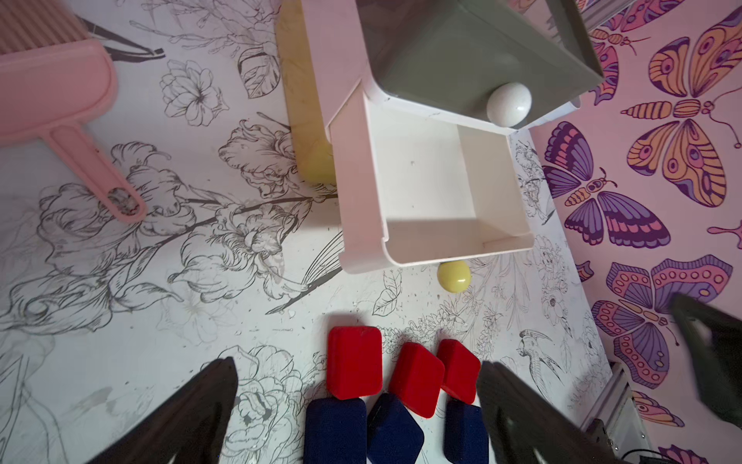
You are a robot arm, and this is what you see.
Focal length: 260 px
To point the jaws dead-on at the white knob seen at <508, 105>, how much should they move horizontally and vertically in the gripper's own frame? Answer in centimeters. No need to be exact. right by 11 cm, up by 8 cm
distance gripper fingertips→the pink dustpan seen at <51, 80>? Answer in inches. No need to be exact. 11 in
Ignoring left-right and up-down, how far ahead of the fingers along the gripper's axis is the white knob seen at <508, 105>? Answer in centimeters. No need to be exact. 14 cm
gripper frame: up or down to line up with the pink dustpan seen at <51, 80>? up
